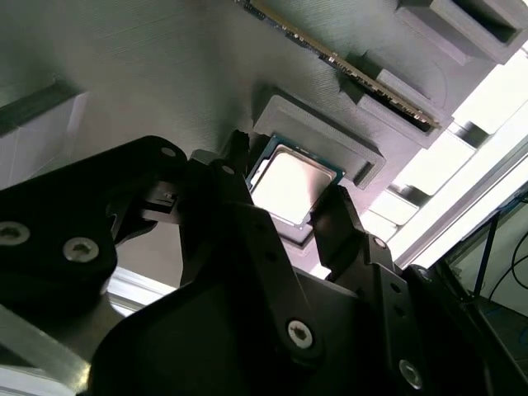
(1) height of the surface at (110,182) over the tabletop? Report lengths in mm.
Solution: Approx. 66 millimeters.
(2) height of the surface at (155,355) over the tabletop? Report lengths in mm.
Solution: Approx. 110 millimeters.
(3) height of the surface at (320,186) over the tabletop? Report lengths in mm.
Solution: Approx. 17 millimeters.
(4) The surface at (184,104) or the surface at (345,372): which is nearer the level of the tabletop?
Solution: The surface at (184,104).
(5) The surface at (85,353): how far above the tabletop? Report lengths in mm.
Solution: Approx. 108 millimeters.
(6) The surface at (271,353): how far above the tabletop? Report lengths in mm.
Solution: Approx. 107 millimeters.
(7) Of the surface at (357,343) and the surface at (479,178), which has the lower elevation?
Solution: The surface at (479,178).
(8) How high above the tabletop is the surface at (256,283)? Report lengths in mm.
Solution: Approx. 93 millimeters.
